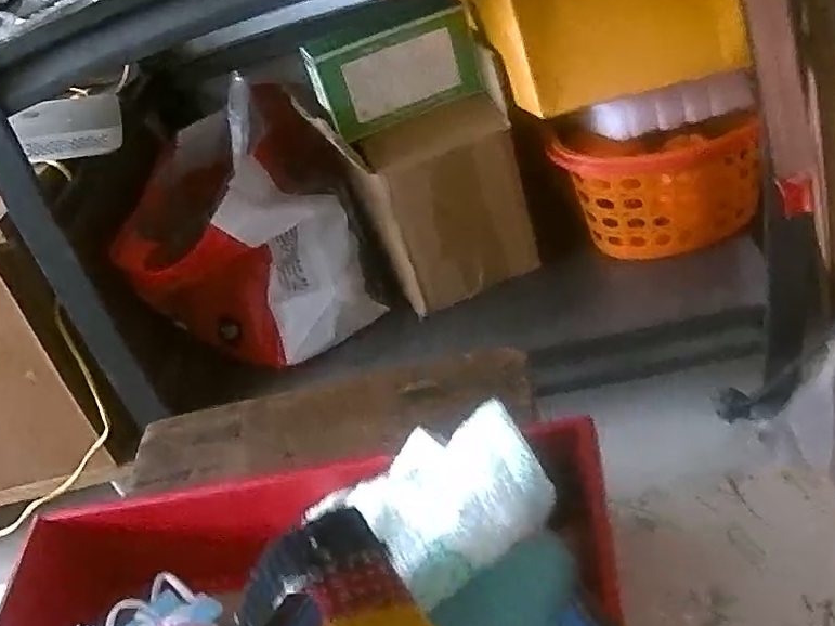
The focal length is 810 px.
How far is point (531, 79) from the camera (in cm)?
55.5
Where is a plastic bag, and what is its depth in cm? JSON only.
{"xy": [238, 240], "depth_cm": 63.1}
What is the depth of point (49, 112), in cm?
63.6
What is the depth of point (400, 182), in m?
0.65
